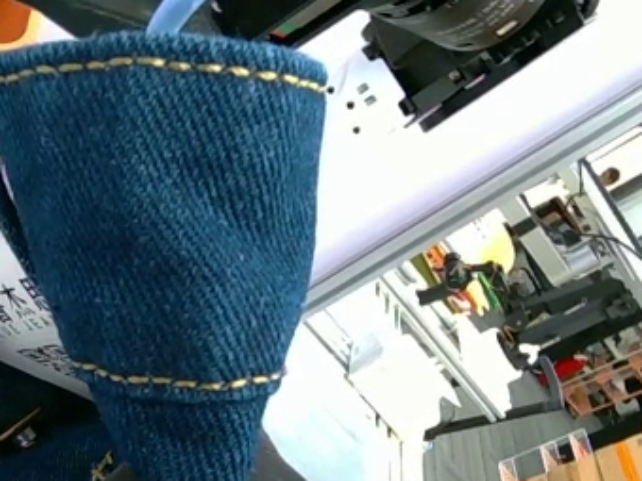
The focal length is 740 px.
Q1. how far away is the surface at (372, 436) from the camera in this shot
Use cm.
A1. 100.7

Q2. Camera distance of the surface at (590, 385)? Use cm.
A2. 627.2

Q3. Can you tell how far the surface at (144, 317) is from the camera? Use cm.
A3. 8.4

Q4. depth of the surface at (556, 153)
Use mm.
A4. 855

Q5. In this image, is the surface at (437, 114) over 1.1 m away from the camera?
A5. no

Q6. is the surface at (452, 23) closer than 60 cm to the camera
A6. yes

